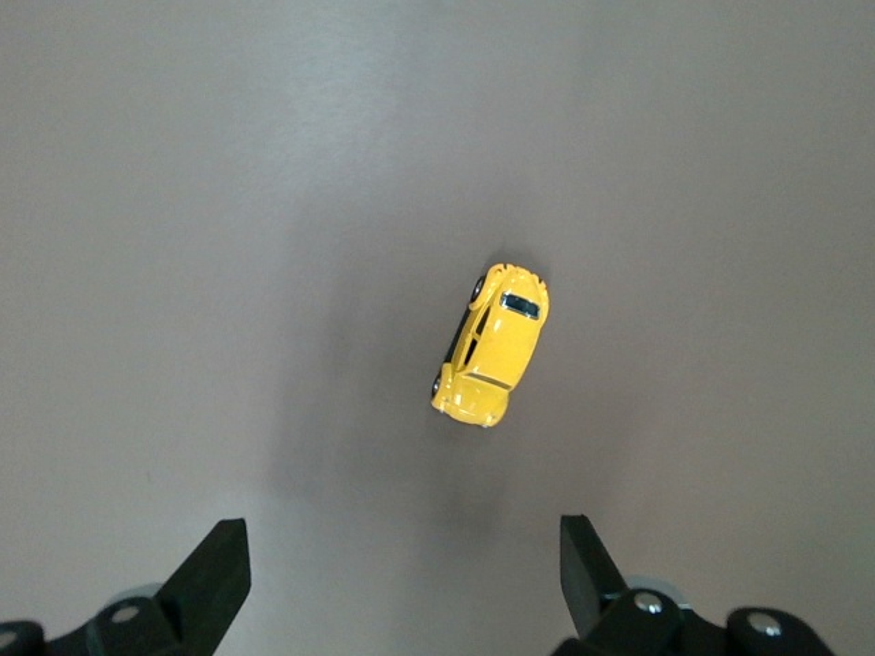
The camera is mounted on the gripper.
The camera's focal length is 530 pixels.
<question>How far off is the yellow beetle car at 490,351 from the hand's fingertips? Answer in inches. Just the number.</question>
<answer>6.9</answer>
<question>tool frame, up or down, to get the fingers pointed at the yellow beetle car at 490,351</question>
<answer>up</answer>
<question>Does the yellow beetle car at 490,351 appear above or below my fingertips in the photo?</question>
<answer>above</answer>
